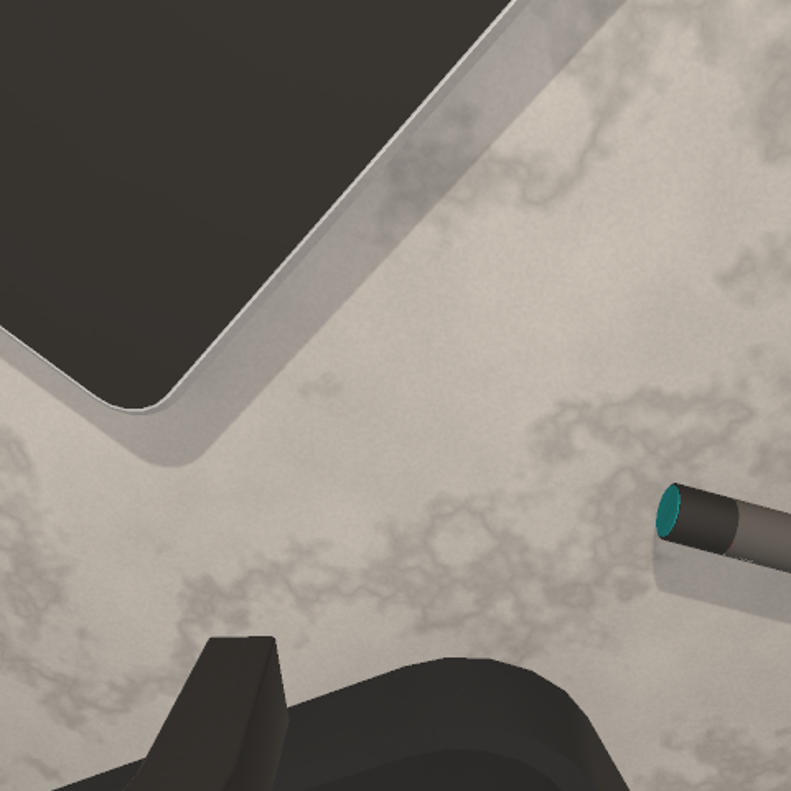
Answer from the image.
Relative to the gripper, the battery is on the right.
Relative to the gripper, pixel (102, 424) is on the left.
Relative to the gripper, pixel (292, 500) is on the left.
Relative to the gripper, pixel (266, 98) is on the left.
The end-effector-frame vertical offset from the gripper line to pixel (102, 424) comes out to 0.010 metres up.
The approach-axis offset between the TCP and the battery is 0.037 metres.
